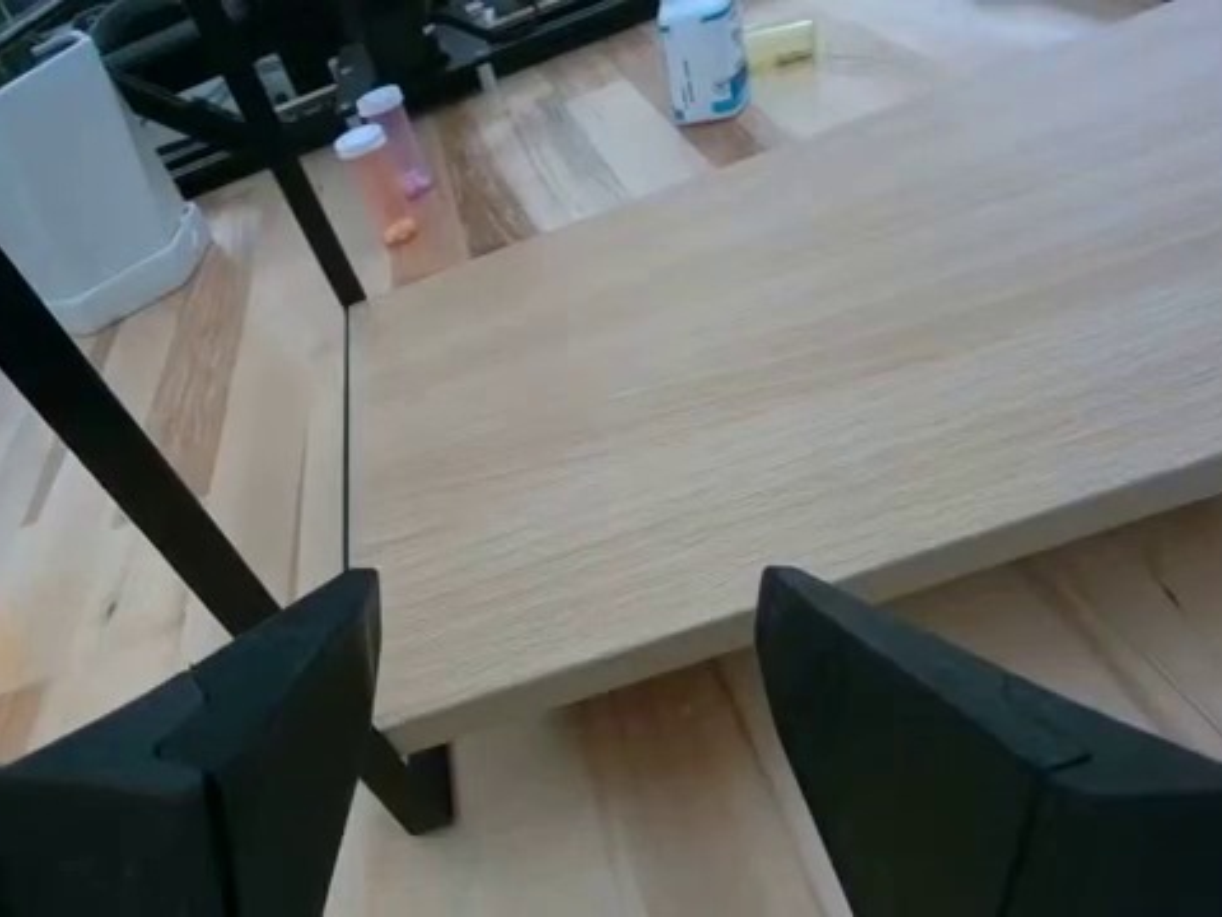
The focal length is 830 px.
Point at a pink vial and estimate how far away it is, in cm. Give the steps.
Pixel: (380, 110)
Edge pixels: (373, 89), (425, 192)
Size in the image = √((425 - 373)² + (192 - 89)²) = 115 px
True size ≈ 6.2 cm
Depth = focal length · true size / size in the image = 830 · 6.2 / 115 = 44.7 cm
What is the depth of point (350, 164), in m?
0.457
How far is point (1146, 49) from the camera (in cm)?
28.3
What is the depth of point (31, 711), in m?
0.285
